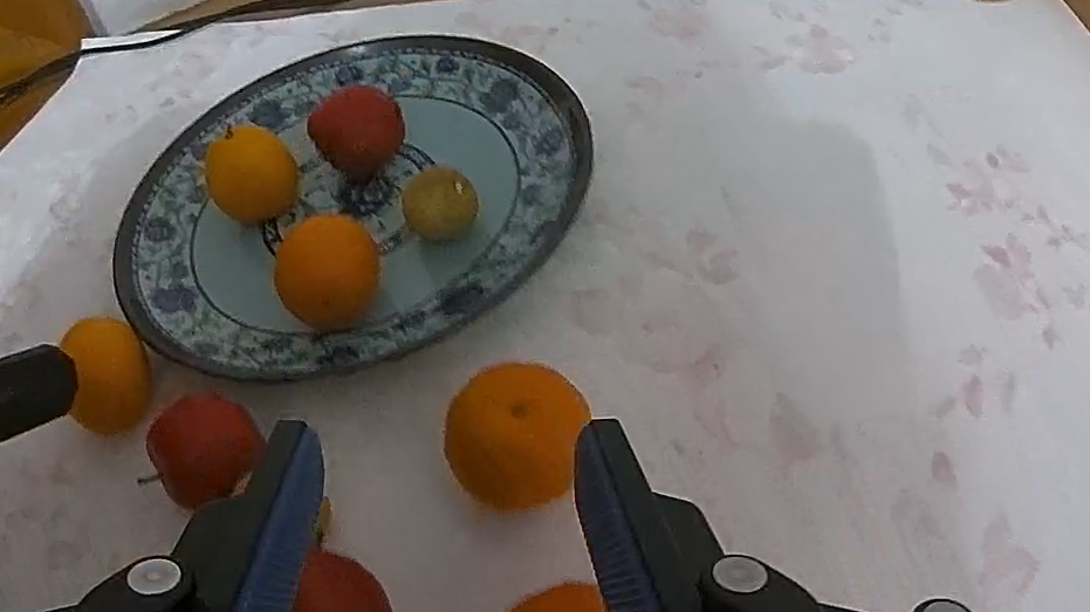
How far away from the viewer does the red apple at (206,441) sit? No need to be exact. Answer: The depth is 0.17 meters.
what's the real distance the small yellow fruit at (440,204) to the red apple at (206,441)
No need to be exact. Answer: It comes to 0.10 meters.
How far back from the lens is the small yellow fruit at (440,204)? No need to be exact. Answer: 0.22 meters from the camera.
